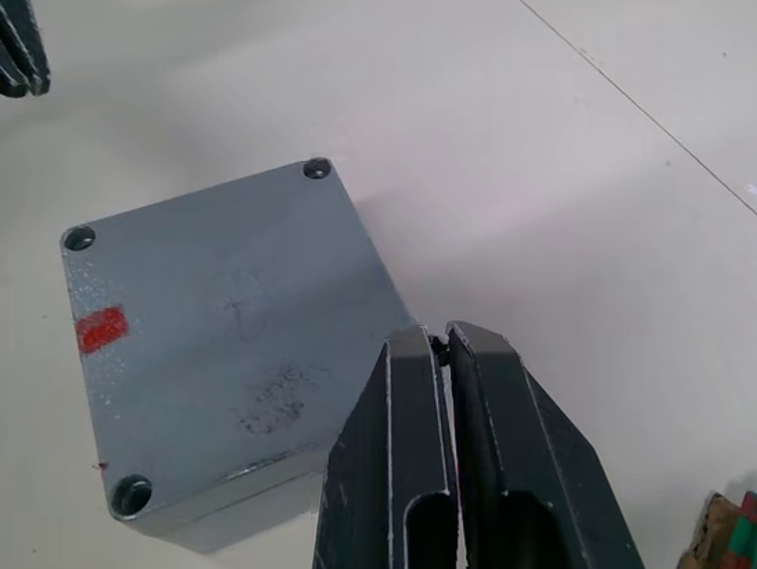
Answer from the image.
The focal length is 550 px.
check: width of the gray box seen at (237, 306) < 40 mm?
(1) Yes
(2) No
(2)
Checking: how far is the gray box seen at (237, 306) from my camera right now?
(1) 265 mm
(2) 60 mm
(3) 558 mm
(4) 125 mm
(4)
